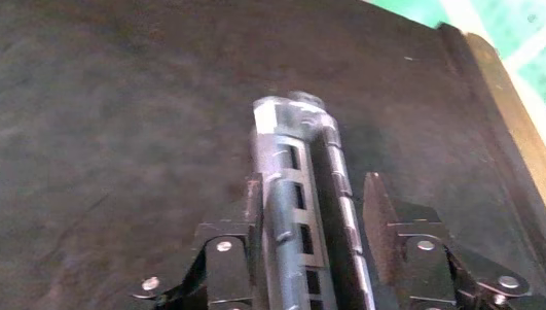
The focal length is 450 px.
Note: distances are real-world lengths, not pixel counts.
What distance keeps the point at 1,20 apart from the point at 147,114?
0.07 m

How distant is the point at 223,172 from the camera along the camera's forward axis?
0.20 meters

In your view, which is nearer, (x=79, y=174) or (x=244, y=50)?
(x=79, y=174)

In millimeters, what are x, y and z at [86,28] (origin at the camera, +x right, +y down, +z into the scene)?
(-83, -56, 206)

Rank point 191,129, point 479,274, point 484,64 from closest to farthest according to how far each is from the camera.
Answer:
point 479,274
point 191,129
point 484,64

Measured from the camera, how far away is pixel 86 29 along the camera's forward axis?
0.21 meters

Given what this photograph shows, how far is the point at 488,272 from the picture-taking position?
10.7cm

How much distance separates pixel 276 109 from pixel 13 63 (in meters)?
0.10

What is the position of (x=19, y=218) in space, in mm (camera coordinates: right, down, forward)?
(-84, 21, 150)

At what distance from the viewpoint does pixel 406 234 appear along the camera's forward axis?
4.75 inches

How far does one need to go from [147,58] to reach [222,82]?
3.8cm

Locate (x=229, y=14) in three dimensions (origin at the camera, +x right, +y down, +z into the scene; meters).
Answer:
(-0.024, -0.079, 0.260)

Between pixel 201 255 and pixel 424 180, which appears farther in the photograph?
pixel 424 180

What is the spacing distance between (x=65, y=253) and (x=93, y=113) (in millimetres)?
61

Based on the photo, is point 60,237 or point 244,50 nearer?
point 60,237

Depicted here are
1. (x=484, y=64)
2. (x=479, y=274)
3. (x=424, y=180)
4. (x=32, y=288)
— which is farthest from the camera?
(x=484, y=64)

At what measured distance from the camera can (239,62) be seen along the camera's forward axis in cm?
24.3

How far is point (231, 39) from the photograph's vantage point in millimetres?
250

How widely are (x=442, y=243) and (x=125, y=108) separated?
14.0 cm

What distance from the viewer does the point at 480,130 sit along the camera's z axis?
0.33m

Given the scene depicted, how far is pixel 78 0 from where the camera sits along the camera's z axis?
0.21m

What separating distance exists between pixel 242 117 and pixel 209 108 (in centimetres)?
1.7

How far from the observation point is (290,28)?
0.28m
